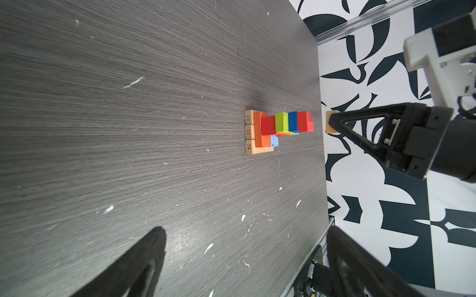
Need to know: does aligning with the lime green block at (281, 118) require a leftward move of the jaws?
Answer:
No.
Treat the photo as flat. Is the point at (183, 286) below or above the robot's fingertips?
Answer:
Below.
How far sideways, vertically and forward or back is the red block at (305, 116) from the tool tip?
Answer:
Right 9.9 cm, up 0.3 cm and forward 18.8 cm.
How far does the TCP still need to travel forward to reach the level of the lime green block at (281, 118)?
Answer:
18.8 cm.
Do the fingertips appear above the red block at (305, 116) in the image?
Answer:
No.
